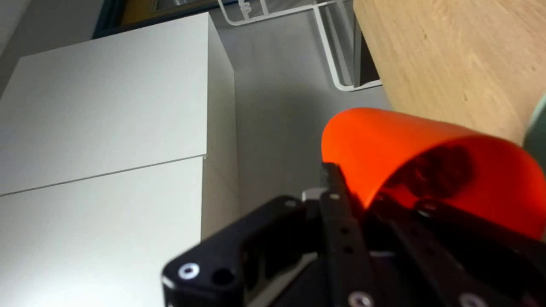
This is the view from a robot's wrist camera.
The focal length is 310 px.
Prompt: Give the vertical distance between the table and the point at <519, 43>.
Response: It's 0.0 cm up.

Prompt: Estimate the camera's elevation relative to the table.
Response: The camera is at 18.1 cm.

